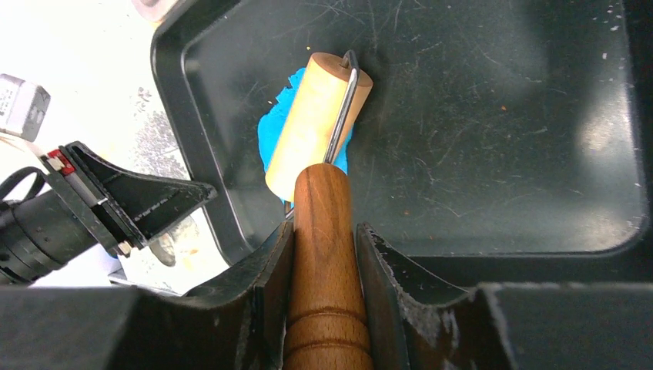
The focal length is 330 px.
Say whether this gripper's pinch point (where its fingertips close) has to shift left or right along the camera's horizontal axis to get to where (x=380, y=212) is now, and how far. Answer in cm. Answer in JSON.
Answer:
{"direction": "right", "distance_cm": 3.6}

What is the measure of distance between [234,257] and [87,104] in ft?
1.056

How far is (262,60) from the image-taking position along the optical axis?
25.2 centimetres

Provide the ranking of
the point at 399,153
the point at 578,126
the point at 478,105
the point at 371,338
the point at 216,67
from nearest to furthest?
the point at 371,338, the point at 578,126, the point at 478,105, the point at 399,153, the point at 216,67

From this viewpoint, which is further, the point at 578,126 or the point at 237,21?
the point at 237,21

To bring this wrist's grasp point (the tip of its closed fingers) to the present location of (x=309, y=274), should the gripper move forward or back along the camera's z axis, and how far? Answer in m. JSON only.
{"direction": "back", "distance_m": 0.037}

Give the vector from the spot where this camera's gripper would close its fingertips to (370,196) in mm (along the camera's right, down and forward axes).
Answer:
(30, -13, 87)

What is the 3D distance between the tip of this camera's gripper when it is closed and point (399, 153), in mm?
88

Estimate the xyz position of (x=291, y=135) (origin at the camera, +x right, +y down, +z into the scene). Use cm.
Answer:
(-2.4, -3.4, 21.0)

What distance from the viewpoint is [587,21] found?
0.467 feet

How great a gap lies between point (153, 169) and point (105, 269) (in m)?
0.425

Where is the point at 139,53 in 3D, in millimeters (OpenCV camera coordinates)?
(-197, -140, 342)

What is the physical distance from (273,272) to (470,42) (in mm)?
153

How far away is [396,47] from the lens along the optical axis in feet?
0.629

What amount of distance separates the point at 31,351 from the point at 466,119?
0.192 meters

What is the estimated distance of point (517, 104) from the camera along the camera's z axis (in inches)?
6.59

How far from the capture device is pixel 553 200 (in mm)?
172

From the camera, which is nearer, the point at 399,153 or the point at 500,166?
the point at 500,166

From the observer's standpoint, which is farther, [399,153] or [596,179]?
[399,153]

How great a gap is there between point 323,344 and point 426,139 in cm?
14.3

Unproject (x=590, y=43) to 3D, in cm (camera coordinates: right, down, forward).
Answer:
(11.4, -6.4, 14.4)

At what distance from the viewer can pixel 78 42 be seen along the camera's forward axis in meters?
0.411

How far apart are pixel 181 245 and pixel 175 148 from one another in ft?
0.440

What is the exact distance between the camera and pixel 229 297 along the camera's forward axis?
0.066 metres

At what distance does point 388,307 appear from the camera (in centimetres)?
8.0

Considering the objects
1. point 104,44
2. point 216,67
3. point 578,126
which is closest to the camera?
point 578,126

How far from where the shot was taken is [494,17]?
160 millimetres
